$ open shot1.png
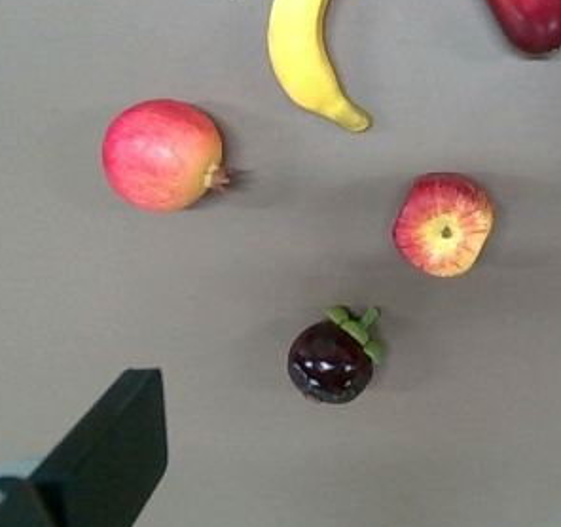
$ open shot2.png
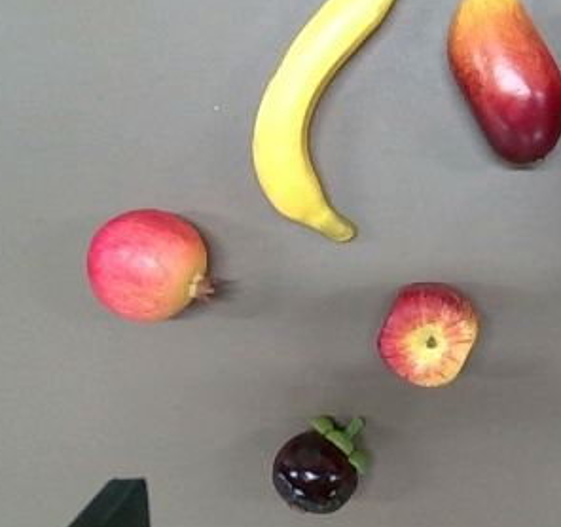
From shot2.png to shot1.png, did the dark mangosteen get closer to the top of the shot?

yes

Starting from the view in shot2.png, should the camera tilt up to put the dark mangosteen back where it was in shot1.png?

no

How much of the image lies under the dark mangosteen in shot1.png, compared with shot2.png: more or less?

more

